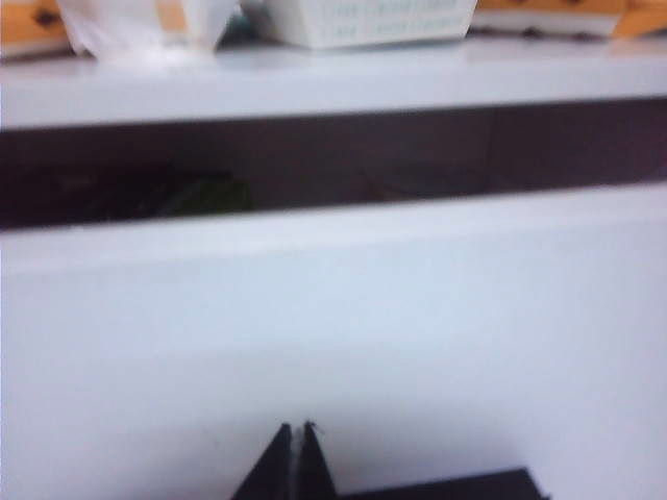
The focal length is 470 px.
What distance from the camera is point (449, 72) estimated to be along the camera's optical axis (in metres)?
0.215

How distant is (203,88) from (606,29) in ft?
0.869

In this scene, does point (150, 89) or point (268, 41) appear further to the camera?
point (268, 41)

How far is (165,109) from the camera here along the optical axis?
0.203m

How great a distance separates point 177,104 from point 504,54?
16.5 centimetres

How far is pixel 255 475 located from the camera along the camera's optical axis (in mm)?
80

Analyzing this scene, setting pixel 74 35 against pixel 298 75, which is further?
pixel 74 35

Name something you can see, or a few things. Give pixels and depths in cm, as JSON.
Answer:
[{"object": "white basket", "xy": [365, 21], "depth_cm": 27.7}]

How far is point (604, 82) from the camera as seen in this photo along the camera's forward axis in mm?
229

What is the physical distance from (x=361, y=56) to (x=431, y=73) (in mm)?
53

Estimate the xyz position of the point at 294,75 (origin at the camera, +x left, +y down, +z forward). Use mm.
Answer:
(21, -77, 206)

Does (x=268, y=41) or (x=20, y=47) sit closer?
(x=20, y=47)

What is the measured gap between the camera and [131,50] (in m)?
0.253

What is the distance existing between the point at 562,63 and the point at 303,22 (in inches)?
5.45

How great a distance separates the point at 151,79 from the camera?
19.8 cm

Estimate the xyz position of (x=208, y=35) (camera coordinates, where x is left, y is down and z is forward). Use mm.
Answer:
(75, -121, 267)

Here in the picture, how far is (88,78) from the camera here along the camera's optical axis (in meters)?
0.200

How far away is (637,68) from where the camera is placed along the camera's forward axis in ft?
0.749
